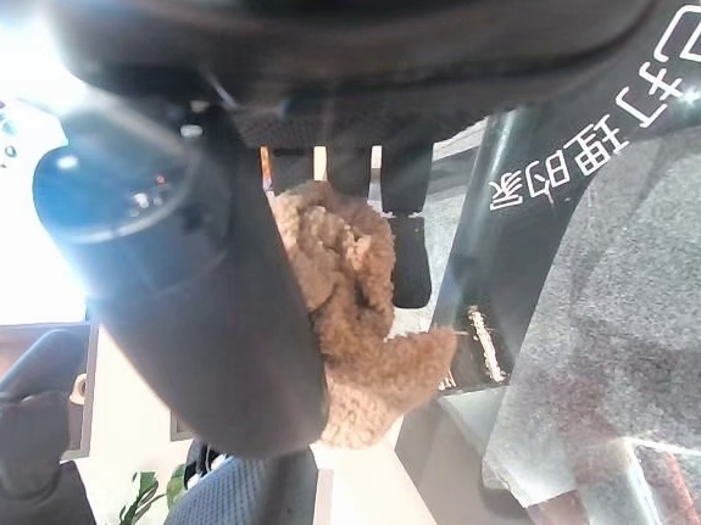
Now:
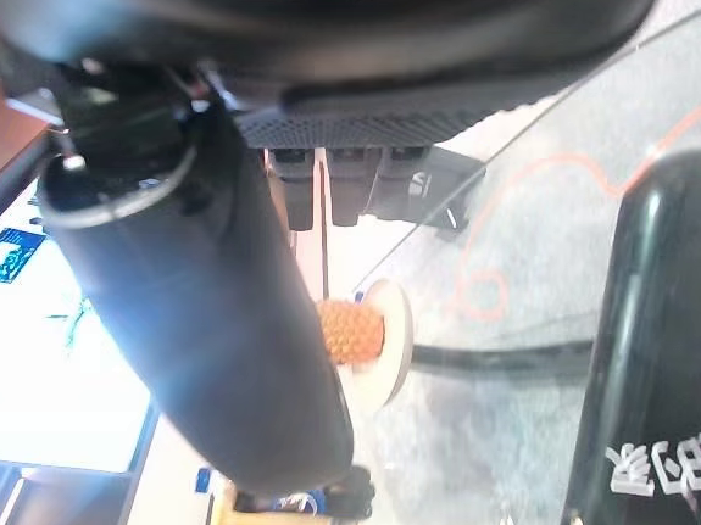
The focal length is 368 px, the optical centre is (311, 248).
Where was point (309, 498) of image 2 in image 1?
hidden
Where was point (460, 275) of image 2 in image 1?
hidden
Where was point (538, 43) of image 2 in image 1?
on the gripper
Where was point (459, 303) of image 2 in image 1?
hidden
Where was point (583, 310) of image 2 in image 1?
hidden
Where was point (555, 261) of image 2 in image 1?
hidden
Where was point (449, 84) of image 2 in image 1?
on the gripper
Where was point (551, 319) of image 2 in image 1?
hidden
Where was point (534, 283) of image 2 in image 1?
hidden
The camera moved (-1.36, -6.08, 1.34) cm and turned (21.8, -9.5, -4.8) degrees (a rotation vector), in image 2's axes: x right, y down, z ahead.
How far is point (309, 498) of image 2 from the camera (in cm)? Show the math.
In image 1: hidden, so can't triangulate
Depth by eye: about 46.1 cm
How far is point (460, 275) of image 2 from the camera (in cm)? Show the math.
In image 1: hidden, so can't triangulate
Depth by eye: about 44.6 cm
